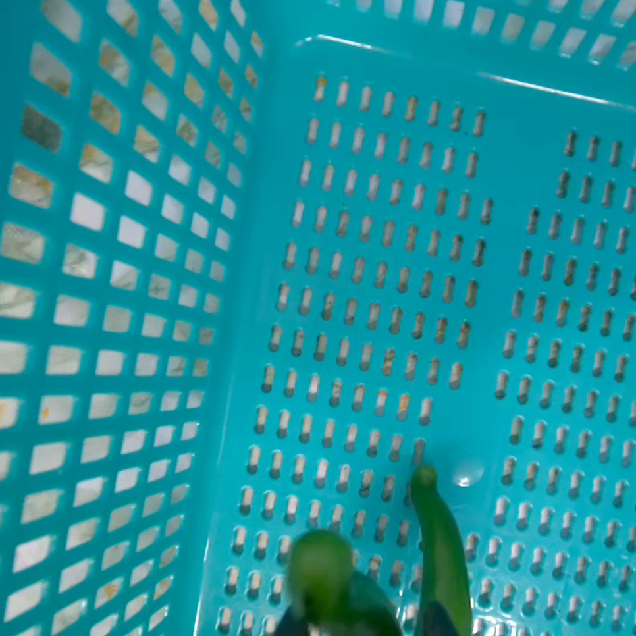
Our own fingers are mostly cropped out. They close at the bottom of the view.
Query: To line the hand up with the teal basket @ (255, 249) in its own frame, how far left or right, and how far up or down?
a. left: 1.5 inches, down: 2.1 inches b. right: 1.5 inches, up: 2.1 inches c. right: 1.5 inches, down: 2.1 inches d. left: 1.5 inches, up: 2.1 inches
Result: d
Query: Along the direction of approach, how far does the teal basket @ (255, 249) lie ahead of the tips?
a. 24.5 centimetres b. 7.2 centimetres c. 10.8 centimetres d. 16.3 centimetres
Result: c
